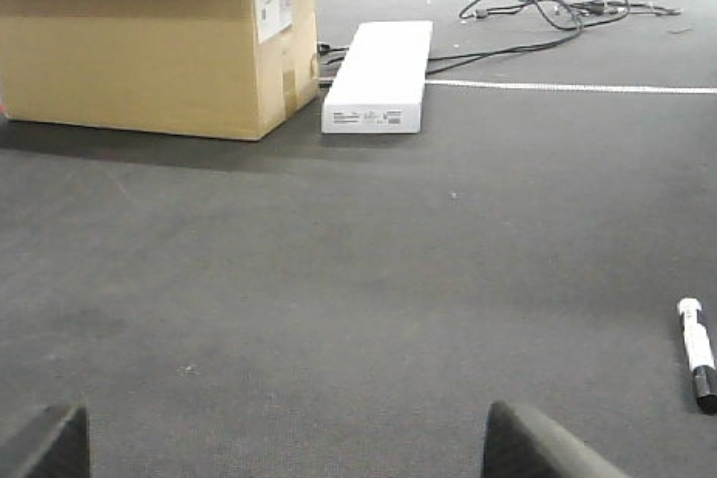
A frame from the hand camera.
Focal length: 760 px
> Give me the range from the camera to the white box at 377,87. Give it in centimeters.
Around 114 cm.
